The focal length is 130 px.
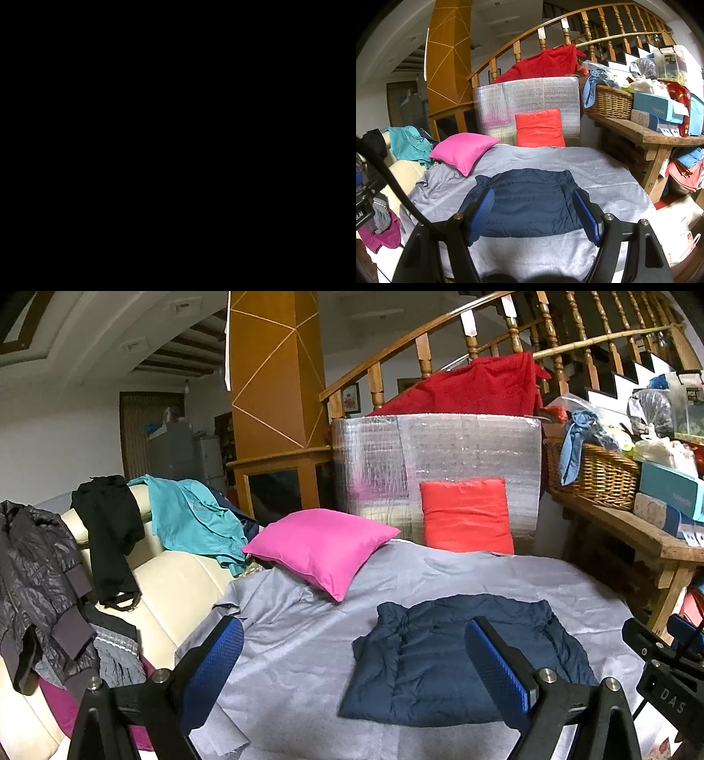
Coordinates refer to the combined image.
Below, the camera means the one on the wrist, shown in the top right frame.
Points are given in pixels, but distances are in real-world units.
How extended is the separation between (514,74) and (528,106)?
0.33 meters

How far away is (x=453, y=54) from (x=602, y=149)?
1732mm

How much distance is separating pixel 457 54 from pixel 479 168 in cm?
108.1

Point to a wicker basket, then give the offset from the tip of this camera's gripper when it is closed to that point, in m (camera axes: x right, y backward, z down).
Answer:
[610, 102], offset (0.505, -0.581, -0.366)

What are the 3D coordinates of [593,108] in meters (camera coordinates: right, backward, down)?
(0.423, -0.818, -0.307)

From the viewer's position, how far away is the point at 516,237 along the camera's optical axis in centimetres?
36.5

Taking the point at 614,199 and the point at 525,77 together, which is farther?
the point at 525,77

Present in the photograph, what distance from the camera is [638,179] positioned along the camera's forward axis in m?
0.67

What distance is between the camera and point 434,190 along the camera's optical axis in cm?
63.4

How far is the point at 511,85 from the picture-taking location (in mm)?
1096

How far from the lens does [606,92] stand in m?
0.69

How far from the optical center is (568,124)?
1.21 m

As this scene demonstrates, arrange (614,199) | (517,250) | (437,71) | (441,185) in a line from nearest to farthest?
(517,250)
(614,199)
(441,185)
(437,71)

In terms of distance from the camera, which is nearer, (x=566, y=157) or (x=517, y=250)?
(x=517, y=250)

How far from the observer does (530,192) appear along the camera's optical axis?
0.47m

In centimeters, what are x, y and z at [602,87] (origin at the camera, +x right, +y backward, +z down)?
(43.9, -68.3, -41.6)

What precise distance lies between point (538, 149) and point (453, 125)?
0.83 meters

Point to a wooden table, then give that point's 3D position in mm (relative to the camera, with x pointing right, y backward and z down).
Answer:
(644, 132), at (501, -434, -90)

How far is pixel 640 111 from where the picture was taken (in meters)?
0.57
